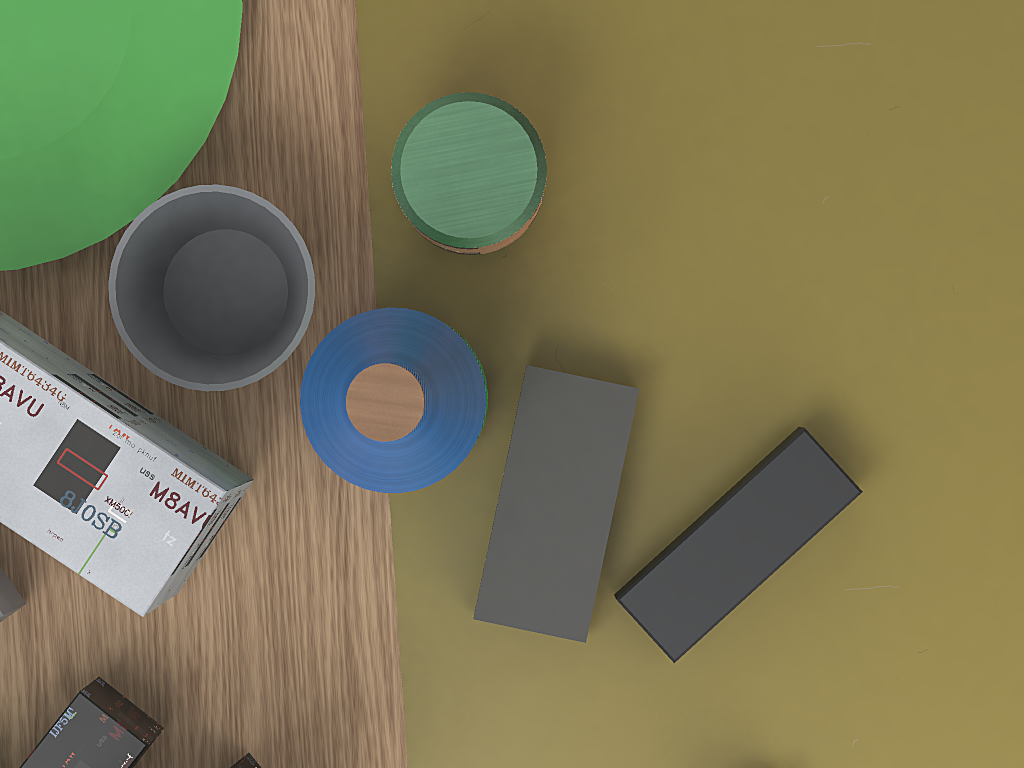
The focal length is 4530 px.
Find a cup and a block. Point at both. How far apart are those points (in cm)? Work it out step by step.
Cup: at (211, 287), depth ≈ 203.2 cm
Block: at (556, 503), depth ≈ 199.7 cm
Offset in the image plane ≈ 18.2 cm
Depth offset = 203.2 − 199.7 = 3.5 cm
Distance = √(offset in the image plane² + depth offset²) = √(18.2² + 3.5²) = 18.5 cm
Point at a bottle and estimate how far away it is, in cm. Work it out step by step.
Pixel: (393, 400)
Edges: (314, 351), (471, 449)
Span in the image = √((471 − 314)² + (449 − 351)²) = 185 px
Real span ≈ 7.5 cm
Distance from the camera = focal length × real span ÷ span in the image = 4530 × 7.5 ÷ 185 = 183.6 cm
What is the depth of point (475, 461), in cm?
203.6
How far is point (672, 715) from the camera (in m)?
2.037
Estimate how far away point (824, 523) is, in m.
1.993
